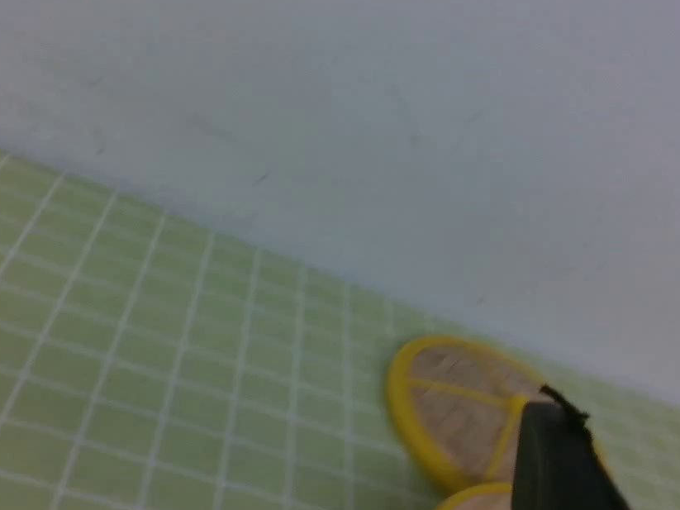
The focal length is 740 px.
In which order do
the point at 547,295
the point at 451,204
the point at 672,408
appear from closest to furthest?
the point at 451,204
the point at 547,295
the point at 672,408

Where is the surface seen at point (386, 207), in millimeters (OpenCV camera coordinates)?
(46, -47, 733)

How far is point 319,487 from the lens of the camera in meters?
0.572

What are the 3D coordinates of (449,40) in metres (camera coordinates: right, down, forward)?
(0.094, -0.185, 0.647)

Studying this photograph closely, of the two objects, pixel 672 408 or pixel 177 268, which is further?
pixel 672 408

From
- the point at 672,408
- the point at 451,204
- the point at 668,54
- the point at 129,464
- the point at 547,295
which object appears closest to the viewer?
the point at 129,464

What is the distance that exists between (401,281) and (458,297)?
66 mm

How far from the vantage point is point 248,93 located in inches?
26.43

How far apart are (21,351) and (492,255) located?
0.450 m

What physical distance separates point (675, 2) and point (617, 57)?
0.199ft

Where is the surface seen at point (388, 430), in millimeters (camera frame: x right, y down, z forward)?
(44, 157, 664)

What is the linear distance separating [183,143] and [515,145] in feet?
1.013

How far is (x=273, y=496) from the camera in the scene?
0.545 m

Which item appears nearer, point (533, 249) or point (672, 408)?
point (533, 249)

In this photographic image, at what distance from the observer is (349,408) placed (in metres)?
0.662

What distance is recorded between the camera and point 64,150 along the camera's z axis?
2.296 feet

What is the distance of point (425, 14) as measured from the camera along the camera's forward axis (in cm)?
63.5

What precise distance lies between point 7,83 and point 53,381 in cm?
28.7

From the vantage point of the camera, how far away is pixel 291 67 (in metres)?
0.659

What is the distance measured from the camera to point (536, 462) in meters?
0.099

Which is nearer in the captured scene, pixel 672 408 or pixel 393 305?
pixel 393 305

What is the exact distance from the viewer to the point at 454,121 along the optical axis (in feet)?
2.252

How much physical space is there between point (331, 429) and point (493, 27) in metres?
0.370
